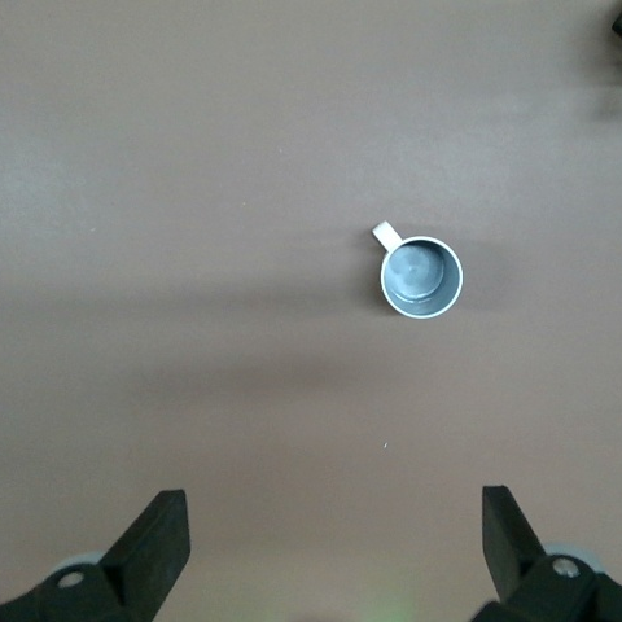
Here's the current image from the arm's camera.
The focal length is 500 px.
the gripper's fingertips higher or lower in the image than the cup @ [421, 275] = lower
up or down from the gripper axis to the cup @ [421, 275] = up
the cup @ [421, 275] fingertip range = 44.7 centimeters
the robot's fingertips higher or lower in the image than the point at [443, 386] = lower
